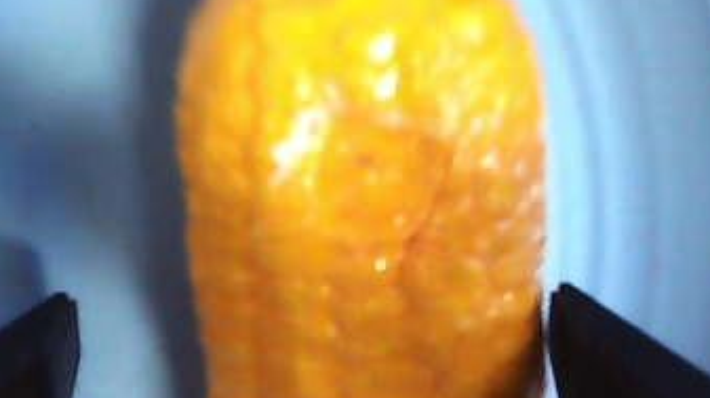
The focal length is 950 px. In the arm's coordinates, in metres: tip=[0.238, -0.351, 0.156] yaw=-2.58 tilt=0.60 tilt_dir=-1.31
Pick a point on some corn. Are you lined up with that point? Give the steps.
Corn: pixel (359, 110)
Where the gripper would land, going straight down: (324, 315)
Error right in the picture ≈ 0.001 m
Error up in the picture ≈ 0.023 m
Picture right, in the arm's axes = (cos(yaw), sin(yaw)) = (cos(-2.58), sin(-2.58)) = (-0.846, -0.533)
Picture up, in the arm's axes = (-sin(yaw), cos(yaw)) = (0.533, -0.846)
Move = error right × picture right + error up × picture up = 0.001 × (-0.846, -0.533) + 0.023 × (0.533, -0.846) = (0.011, -0.020) m
New position = tip + move = (0.238, -0.351) + (0.011, -0.020) = (0.249, -0.371) m
Length of the move = √(0.011² + (-0.020)²) = 0.023 m
Lined up (within 0.02 m)? 0.023 ≥ 0.02, so no
